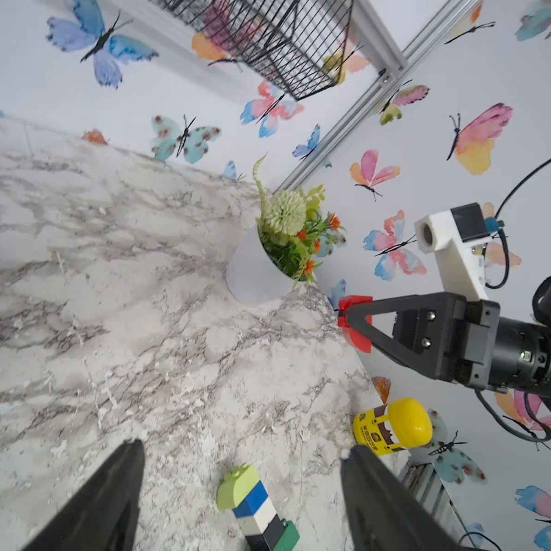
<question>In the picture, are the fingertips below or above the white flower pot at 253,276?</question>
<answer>In the picture, the fingertips are below the white flower pot at 253,276.</answer>
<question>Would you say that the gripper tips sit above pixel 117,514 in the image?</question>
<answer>Yes.</answer>
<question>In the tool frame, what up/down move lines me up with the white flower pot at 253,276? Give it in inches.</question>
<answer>For the arm to point straight at the white flower pot at 253,276, its up/down shift in gripper coordinates is 5.3in down.</answer>
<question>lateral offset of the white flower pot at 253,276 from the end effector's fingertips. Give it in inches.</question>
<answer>Roughly 0.9in right for the white flower pot at 253,276.</answer>
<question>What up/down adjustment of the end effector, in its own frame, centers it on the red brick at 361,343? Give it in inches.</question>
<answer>The gripper's vertical error to the red brick at 361,343, expressed in its own frame, is 2.7in down.</answer>
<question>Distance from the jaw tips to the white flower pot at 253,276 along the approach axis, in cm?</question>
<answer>Roughly 39.1cm ahead of the tips.</answer>
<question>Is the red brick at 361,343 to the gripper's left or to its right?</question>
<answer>Right.</answer>
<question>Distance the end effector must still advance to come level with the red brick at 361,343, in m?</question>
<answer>0.140m along the approach axis.</answer>
